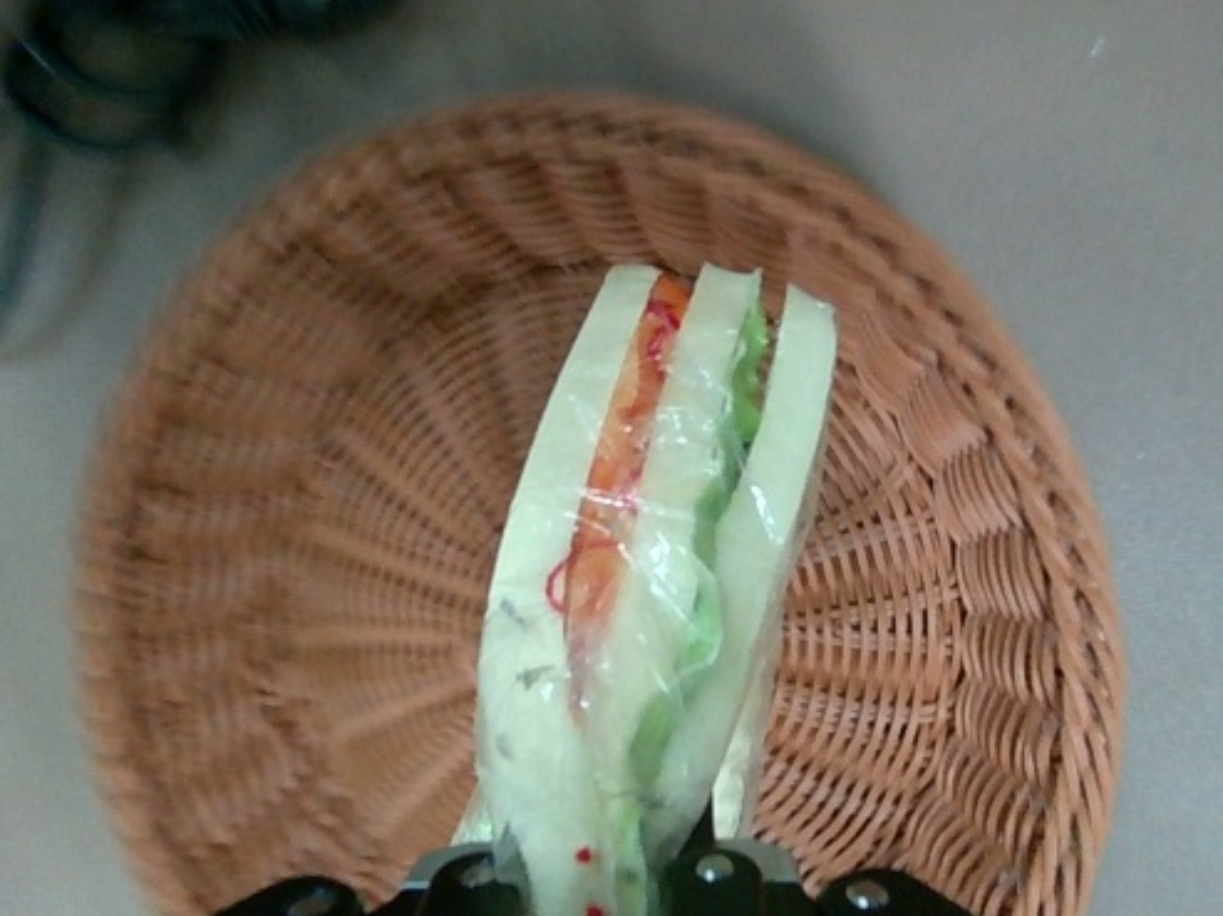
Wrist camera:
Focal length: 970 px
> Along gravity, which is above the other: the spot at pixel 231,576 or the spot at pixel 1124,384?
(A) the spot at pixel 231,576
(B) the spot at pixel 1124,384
A
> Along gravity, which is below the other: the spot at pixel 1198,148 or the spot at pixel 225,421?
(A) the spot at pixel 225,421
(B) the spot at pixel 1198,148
B
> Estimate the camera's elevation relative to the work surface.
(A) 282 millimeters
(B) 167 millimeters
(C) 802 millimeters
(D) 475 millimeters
A
